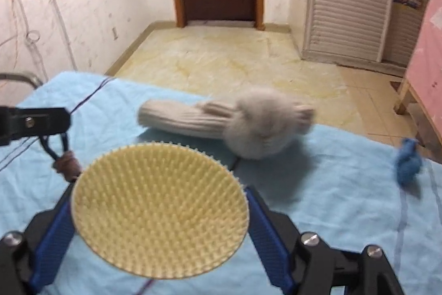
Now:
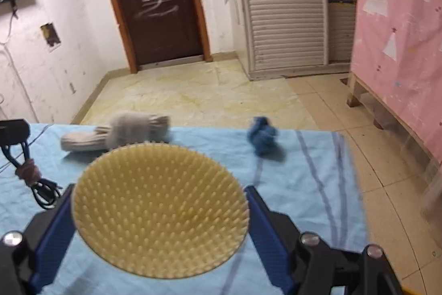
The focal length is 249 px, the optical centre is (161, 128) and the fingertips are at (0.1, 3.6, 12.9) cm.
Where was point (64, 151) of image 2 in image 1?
[140, 126]
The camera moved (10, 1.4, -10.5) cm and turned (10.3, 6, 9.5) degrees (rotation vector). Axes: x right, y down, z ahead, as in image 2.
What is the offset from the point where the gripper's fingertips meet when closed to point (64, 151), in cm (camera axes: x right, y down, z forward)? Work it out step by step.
Match in image 1: (140, 126)
Lens distortion: too large to triangulate
Depth ≈ 35.4 cm
Right of the camera ≈ -14.6 cm
Down from the camera ≈ 3.5 cm
Offset = (right, down, depth) − fingertips = (-14.6, 3.5, 35.4) − (0.1, 3.6, 12.9) = (-14.7, -0.1, 22.5) cm
Between the fingers? no
